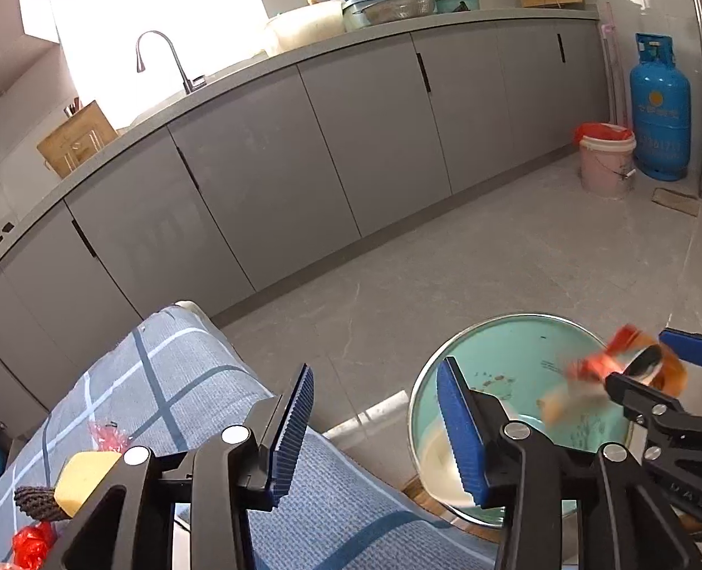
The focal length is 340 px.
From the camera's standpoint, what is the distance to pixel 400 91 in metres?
1.008

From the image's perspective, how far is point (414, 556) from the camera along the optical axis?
13.0 centimetres

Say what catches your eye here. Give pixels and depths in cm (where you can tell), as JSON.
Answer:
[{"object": "red wrapper", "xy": [34, 553]}, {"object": "checked tablecloth", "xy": [165, 391], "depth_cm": 29.0}, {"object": "yellow sponge", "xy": [87, 475]}]

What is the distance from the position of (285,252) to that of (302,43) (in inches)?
27.62

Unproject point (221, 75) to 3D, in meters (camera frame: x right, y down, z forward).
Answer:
(-0.580, -0.911, 1.228)

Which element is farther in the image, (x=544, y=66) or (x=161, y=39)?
(x=544, y=66)

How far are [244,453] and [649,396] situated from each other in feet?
0.562

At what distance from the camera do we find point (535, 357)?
36.0 centimetres

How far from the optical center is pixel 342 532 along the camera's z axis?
151 millimetres

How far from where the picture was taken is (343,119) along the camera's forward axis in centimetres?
100.4

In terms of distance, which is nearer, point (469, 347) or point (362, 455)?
point (469, 347)

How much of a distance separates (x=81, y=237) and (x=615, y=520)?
4.140ft

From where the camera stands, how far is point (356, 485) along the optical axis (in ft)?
0.602

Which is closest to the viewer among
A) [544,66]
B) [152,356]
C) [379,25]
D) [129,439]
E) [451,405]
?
[451,405]

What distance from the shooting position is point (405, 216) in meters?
1.254

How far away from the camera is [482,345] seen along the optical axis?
357 millimetres

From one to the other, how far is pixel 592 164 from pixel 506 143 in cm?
37.7

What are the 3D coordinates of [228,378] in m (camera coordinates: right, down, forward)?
(-0.110, 0.083, 0.286)
